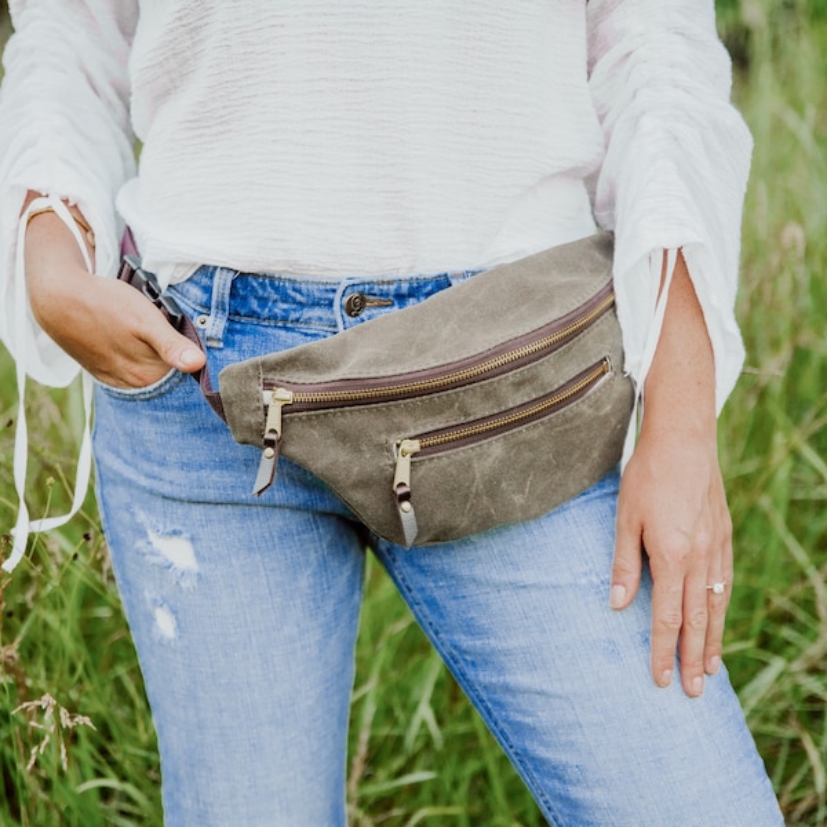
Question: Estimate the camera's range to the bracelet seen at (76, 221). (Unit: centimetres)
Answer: About 113.7 centimetres from the camera.

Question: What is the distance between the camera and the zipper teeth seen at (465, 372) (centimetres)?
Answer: Looks like 100.4 centimetres.

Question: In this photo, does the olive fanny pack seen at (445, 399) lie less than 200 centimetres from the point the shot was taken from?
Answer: Yes

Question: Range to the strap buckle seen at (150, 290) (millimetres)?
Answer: I'd say 1082 millimetres.

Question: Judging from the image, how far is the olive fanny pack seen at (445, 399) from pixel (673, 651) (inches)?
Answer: They're about 8.9 inches apart.

